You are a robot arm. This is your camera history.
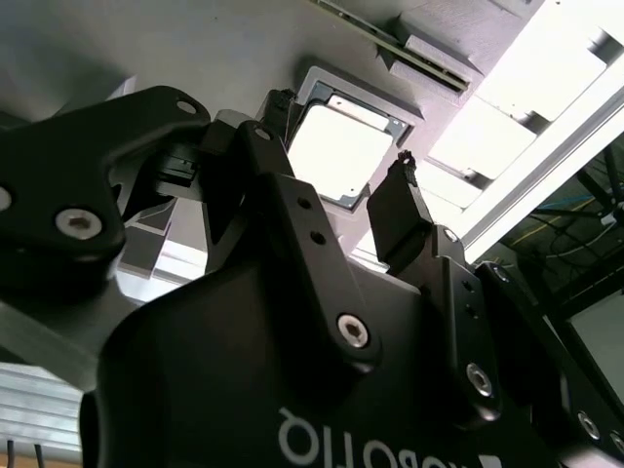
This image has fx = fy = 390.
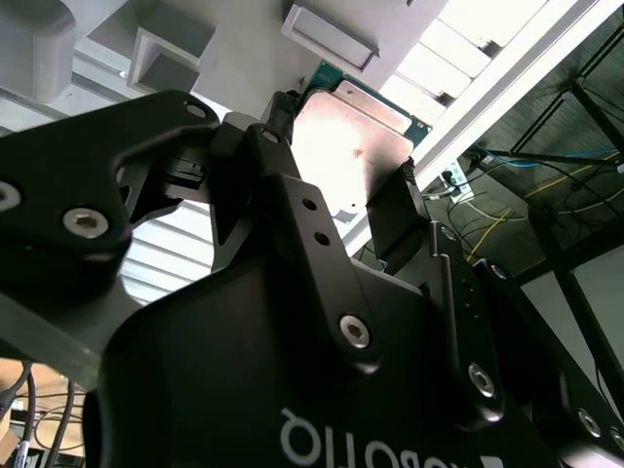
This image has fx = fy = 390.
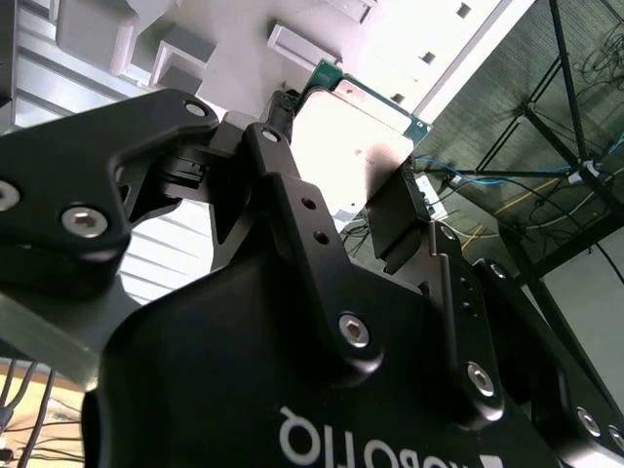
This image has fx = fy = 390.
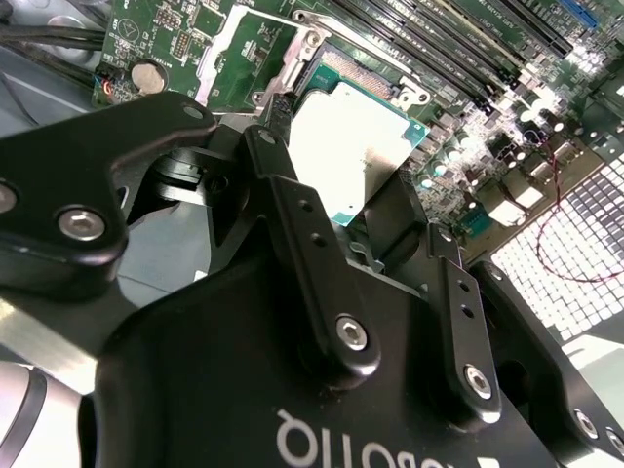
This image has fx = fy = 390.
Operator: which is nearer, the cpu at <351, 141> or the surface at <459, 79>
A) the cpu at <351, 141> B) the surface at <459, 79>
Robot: A
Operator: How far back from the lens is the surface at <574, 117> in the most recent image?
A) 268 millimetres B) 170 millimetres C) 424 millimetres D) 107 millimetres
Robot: A
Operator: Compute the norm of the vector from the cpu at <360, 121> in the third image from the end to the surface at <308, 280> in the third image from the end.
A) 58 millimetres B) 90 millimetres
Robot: B
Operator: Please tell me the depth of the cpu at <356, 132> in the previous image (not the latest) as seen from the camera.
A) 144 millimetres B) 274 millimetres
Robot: A
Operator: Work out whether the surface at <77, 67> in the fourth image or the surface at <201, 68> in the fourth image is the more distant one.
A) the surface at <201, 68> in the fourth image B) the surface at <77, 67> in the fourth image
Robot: B
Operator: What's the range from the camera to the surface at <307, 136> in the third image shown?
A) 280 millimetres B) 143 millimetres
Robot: B
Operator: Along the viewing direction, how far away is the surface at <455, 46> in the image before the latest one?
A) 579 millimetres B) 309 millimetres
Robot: B
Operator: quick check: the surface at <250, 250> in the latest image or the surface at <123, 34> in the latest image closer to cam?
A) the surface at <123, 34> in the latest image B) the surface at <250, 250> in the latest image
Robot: B
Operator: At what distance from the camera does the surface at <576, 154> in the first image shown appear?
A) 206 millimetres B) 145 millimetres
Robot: A
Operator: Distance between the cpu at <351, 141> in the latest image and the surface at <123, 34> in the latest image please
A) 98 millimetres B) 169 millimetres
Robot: B
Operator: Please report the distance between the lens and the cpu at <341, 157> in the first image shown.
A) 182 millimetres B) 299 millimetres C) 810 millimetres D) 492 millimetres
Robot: A
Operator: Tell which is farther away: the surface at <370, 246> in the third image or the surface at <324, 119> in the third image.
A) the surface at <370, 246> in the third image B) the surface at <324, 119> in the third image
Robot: A
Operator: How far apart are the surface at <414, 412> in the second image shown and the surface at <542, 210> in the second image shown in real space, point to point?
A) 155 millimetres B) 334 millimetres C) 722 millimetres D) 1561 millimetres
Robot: D
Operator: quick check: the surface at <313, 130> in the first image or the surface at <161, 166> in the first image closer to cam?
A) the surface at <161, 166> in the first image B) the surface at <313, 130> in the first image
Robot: A
